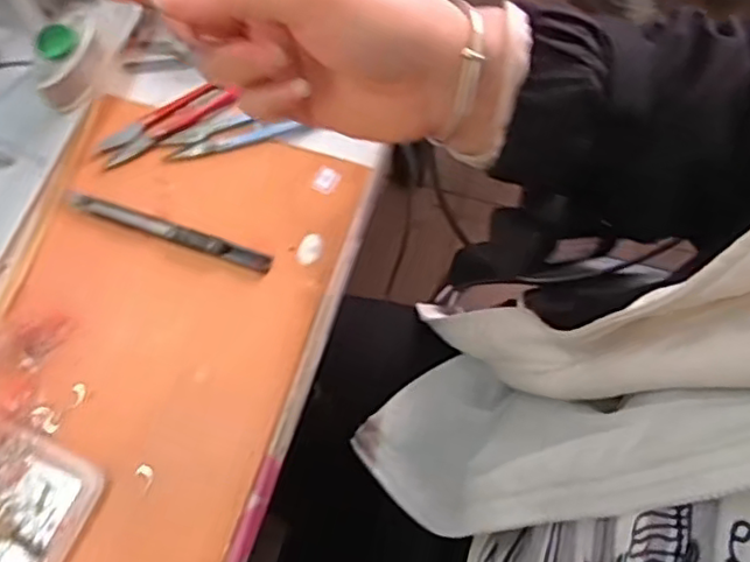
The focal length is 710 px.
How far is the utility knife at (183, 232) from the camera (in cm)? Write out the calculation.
Opposite edges: (70, 197), (270, 267)
Physical span across the view: about 12.9 cm
Span in pixels = sqrt((270 - 70)^2 + (267 - 197)^2) = 212 px
Depth = focal length * physical span / span in pixels = 710 * 12.9 / 212 = 43.2 cm
